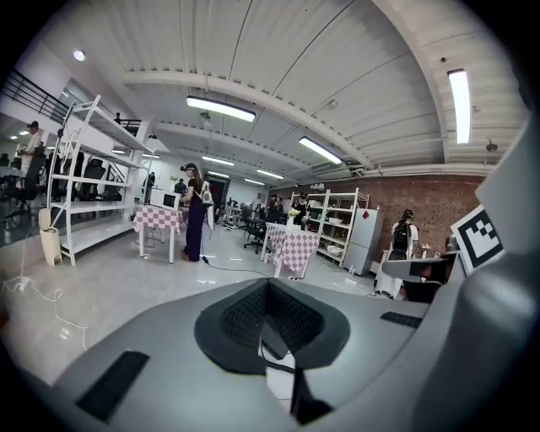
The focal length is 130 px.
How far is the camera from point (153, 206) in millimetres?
1516

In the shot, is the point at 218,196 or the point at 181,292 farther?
the point at 218,196

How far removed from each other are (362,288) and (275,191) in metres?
4.529

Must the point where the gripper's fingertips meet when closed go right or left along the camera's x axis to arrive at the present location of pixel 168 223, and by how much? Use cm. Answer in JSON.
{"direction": "left", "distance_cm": 132.0}

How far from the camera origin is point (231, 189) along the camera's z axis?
4.902 meters

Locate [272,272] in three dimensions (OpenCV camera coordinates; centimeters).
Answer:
(9.7, 92.3, 208.2)

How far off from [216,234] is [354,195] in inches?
152.56

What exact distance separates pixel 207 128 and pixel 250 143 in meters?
1.324

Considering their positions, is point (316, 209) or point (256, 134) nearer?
point (256, 134)

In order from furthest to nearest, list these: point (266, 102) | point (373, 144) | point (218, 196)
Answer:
point (218, 196)
point (373, 144)
point (266, 102)

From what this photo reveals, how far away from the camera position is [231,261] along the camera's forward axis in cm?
216.4

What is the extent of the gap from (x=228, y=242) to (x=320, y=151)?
10.044 feet

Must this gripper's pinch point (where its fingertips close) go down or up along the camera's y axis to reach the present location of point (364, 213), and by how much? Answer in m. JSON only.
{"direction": "up", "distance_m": 0.155}

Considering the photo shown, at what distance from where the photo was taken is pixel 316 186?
4120 mm

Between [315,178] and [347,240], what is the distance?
2.960 meters

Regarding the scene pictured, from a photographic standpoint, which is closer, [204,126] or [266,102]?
[266,102]

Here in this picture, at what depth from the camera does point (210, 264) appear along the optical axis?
1869 mm

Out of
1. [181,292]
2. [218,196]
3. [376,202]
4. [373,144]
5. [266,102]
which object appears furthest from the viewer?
[218,196]

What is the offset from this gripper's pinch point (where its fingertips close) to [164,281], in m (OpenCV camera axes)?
(-1.189, 0.676, 1.037)

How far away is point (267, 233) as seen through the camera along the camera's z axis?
239.3 centimetres

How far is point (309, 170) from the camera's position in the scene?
4.309 m

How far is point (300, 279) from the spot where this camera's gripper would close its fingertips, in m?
2.189

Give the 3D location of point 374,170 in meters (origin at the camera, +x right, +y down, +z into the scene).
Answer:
(2.765, -1.223, 2.581)

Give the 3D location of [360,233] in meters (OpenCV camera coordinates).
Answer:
(2.115, 0.336, 2.467)

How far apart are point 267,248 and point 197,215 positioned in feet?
5.998

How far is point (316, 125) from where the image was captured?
6.398ft

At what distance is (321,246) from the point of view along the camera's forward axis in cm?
385.4
